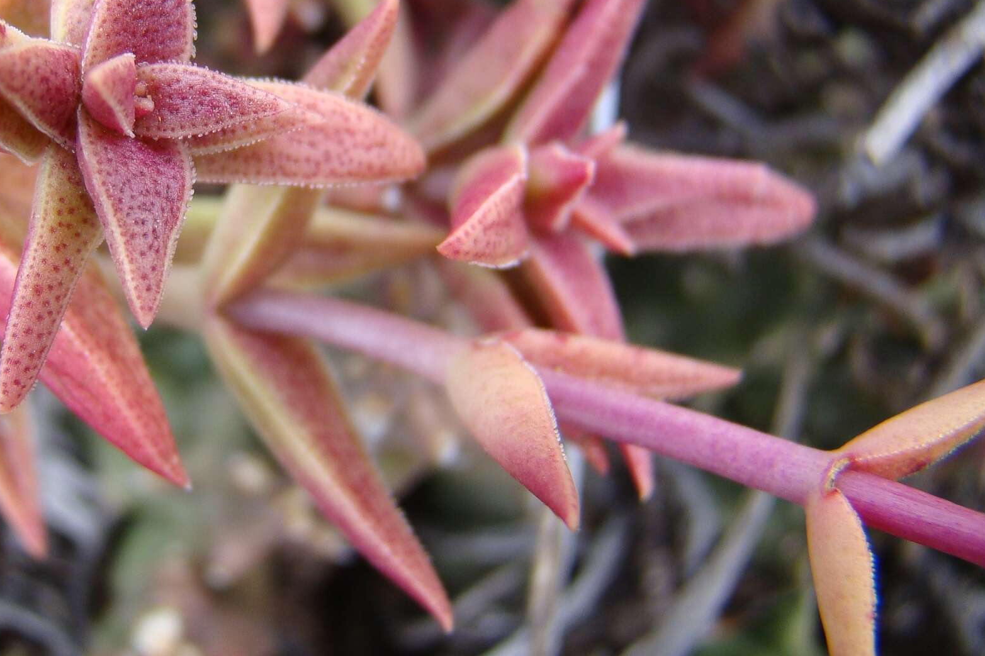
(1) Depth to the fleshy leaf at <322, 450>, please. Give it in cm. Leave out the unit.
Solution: 7.6
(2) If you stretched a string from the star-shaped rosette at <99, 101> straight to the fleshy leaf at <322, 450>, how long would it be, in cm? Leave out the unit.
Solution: 2.6
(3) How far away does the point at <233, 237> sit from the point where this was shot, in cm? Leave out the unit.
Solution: 7.7
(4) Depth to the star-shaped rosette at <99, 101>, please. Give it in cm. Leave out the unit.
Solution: 6.0
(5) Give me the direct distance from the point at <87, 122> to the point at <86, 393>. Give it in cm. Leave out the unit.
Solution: 1.4
